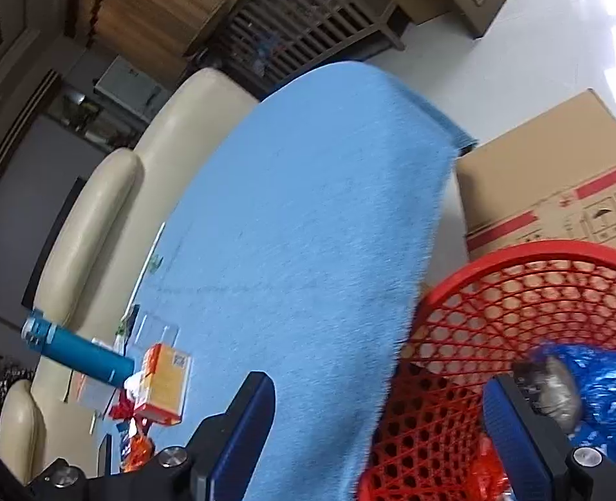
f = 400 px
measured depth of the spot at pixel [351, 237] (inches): 12.1
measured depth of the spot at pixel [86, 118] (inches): 168.6
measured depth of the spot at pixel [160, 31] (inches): 137.3
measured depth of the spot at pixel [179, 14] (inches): 125.1
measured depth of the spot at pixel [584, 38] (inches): 38.3
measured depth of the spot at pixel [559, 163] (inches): 15.1
